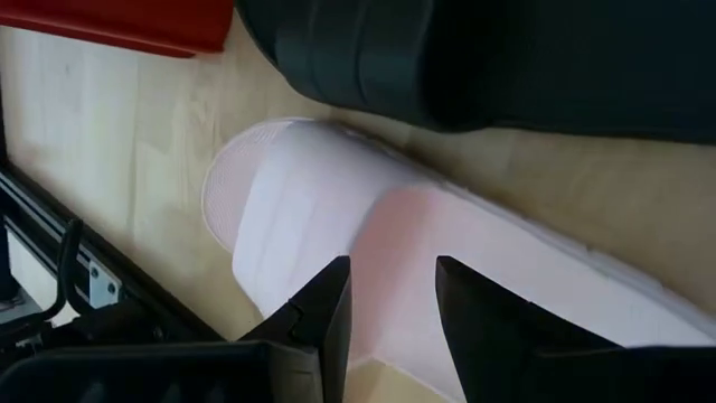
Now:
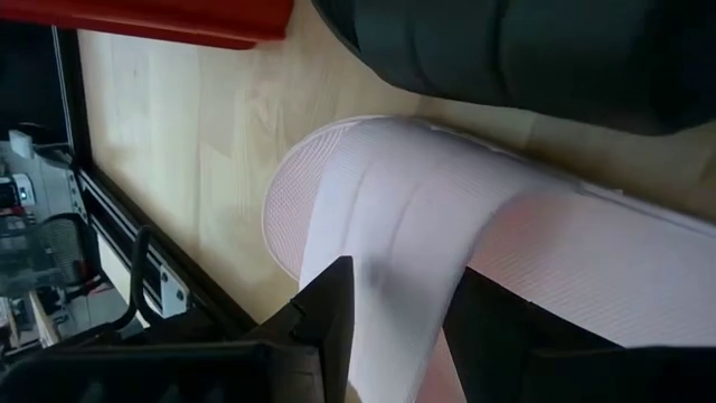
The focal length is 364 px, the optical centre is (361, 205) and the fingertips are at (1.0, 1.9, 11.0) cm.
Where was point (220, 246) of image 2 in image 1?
[155, 241]
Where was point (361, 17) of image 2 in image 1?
[281, 38]
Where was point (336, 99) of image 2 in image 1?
[266, 103]
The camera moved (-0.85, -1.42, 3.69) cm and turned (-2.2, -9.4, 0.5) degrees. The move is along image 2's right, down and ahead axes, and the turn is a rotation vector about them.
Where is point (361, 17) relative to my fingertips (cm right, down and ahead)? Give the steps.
In image 1: (281, 38)
Lens distortion: small, but the point shifts too little to triangulate reliably
Estimated depth ≈ 9.3 cm
Right of the camera = (x - centre x) · depth / focal length = (361 - 361) · 9.3 / 364 = 0.0 cm
Down from the camera = (y - centre y) · depth / focal length = (17 - 205) · 9.3 / 364 = -4.8 cm
From the fingertips = (right, down, depth) - fingertips = (0.0, -4.8, 9.3) - (1.0, 1.9, 11.0) = (-1.0, -6.7, -1.7) cm
Between the fingers? no
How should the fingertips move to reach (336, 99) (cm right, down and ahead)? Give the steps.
In image 1: (266, 103)
Lens distortion: small
Without the rotation = (266, 103) rotated by (2.2, 9.4, -0.5) degrees = (326, 91)
Shift in x = 326 - 336 = -10 px
Pixels from centre = 326 - 361 = -35 px
Depth = (focal length · move right - pixels from centre · move ahead) / shift = (364 · (-0.85) - (-35) · 3.69) / (-10) = (-309.4 - (-129.15)) / (-10) = -180.25 / (-10) = 18.0 cm
Right of the camera = (x - centre x) · depth / focal length = (336 - 361) · 18.0 / 364 = -1.2 cm
Down from the camera = (y - centre y) · depth / focal length = (99 - 205) · 18.0 / 364 = -5.2 cm
From the fingertips = (right, down, depth) - fingertips = (-1.2, -5.2, 18.0) - (1.0, 1.9, 11.0) = (-2.2, -7.1, 7.0) cm
Between the fingers? no
